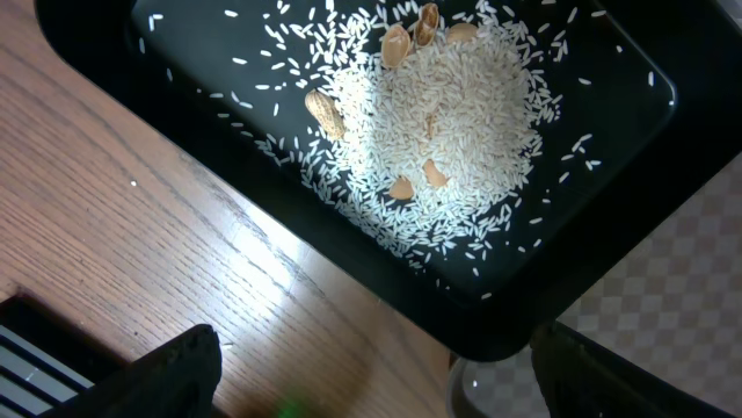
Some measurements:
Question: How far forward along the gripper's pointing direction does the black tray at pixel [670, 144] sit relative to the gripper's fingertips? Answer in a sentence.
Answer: In the gripper's forward direction, the gap from the tips to the black tray at pixel [670, 144] measures 0.120 m.

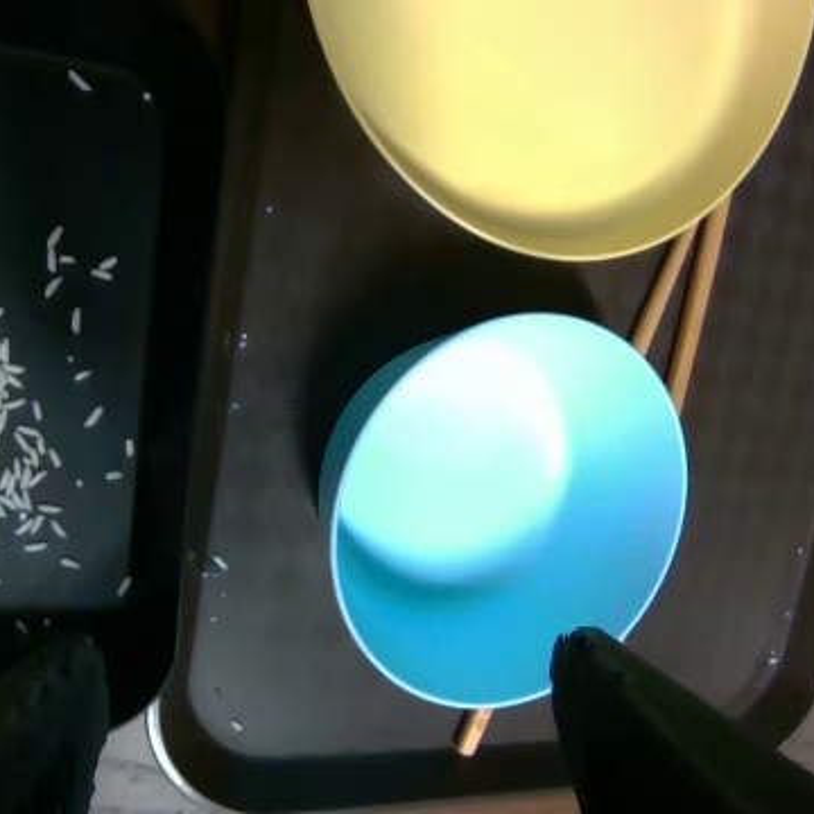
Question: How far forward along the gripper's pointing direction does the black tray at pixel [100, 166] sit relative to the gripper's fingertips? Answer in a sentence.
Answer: In the gripper's forward direction, the gap from the tips to the black tray at pixel [100, 166] measures 0.141 m.

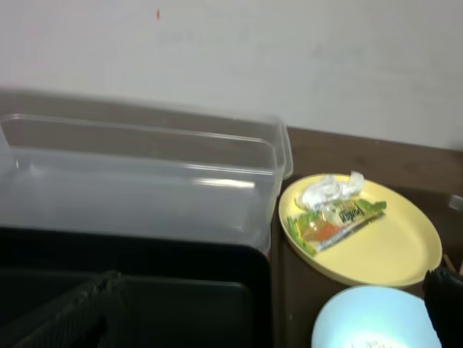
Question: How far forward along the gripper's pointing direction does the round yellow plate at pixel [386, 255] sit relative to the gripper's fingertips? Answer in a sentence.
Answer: In the gripper's forward direction, the gap from the tips to the round yellow plate at pixel [386, 255] measures 0.198 m.

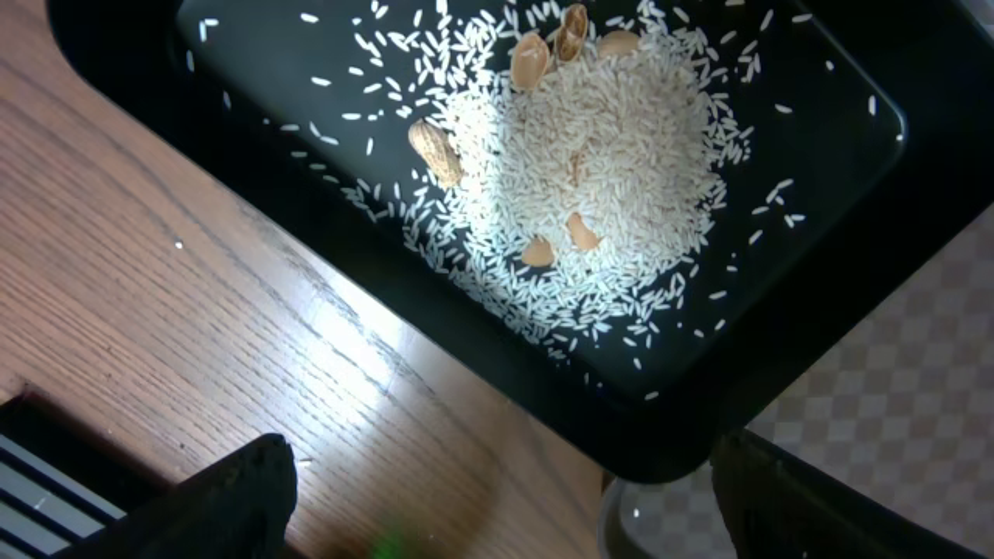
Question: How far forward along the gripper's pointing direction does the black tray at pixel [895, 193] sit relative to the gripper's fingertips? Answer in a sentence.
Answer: In the gripper's forward direction, the gap from the tips to the black tray at pixel [895, 193] measures 0.121 m.

